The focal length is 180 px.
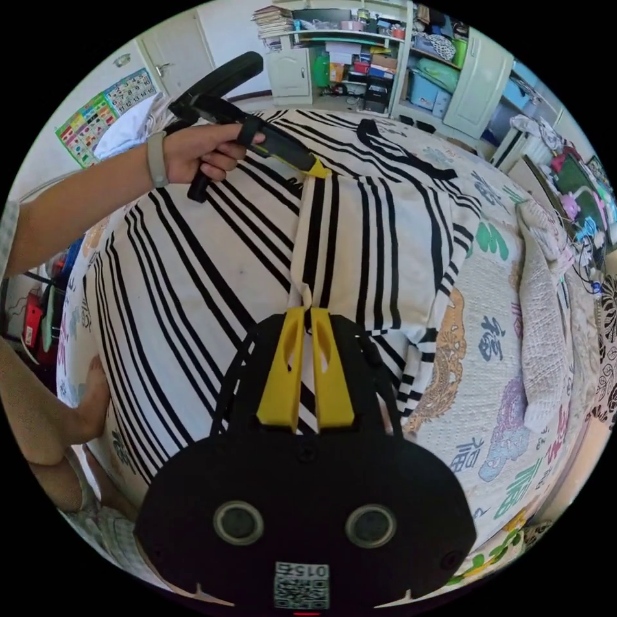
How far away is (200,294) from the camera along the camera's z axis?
0.517ft

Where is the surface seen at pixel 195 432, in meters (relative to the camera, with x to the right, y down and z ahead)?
(-0.108, 0.116, 0.130)

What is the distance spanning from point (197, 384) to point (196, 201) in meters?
0.208

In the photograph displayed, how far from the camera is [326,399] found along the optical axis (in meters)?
0.064

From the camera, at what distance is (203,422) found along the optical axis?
13.2cm

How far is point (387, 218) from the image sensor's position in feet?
0.532

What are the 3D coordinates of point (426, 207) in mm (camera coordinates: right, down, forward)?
(130, -112, 160)

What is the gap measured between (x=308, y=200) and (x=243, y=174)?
0.109 m

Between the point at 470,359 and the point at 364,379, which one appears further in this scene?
the point at 470,359

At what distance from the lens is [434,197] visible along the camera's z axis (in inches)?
6.42

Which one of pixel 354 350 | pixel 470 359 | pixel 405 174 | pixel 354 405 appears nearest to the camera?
pixel 354 405

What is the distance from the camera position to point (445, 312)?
0.150 m

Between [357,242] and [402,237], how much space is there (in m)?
0.049

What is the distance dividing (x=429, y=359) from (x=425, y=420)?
57mm

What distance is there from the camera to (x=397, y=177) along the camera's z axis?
179 millimetres

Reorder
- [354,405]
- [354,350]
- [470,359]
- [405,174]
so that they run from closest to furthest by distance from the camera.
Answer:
[354,405], [354,350], [470,359], [405,174]

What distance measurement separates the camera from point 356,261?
0.154 metres

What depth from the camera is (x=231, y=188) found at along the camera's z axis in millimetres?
187

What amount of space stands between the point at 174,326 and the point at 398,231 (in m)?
0.239

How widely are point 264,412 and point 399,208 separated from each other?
0.208 meters

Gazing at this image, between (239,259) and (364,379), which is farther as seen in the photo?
(239,259)

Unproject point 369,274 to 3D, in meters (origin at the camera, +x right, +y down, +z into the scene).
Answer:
(0.052, -0.029, 0.151)

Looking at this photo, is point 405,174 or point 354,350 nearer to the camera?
point 354,350
